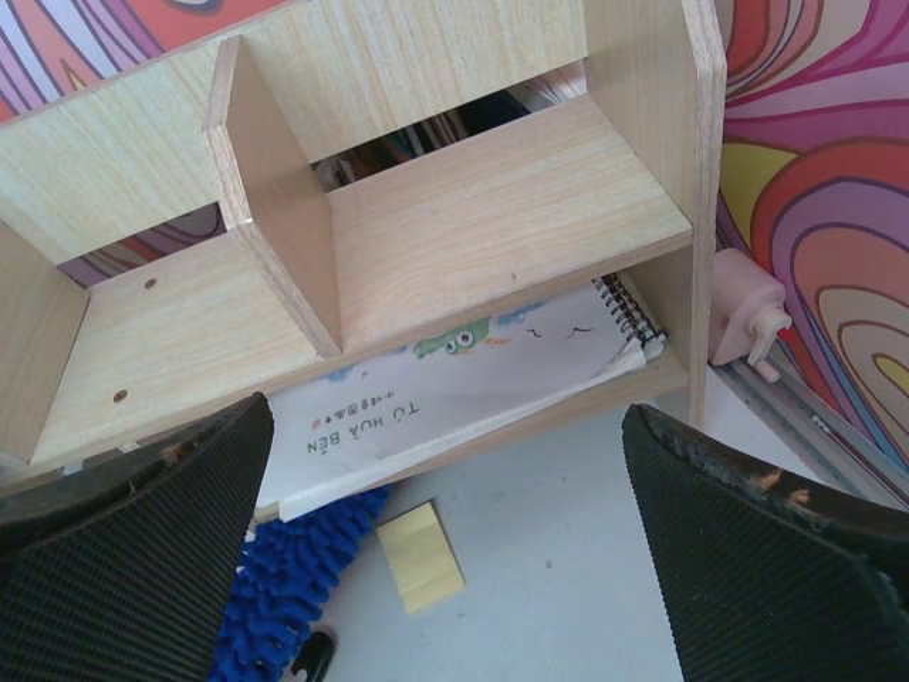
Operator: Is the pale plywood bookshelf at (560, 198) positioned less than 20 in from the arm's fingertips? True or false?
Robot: True.
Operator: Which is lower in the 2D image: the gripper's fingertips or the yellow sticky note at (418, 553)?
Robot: The yellow sticky note at (418, 553) is lower in the 2D image.
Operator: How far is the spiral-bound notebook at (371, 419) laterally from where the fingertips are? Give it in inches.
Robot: Probably 2.2 in to the left.
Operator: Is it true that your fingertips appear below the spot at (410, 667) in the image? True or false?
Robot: False.
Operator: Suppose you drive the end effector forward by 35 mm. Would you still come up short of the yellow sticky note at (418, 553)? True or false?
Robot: True.
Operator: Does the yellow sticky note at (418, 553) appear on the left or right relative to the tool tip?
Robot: It's left for the yellow sticky note at (418, 553).
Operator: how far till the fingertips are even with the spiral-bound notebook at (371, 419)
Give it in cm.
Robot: About 12.9 cm.
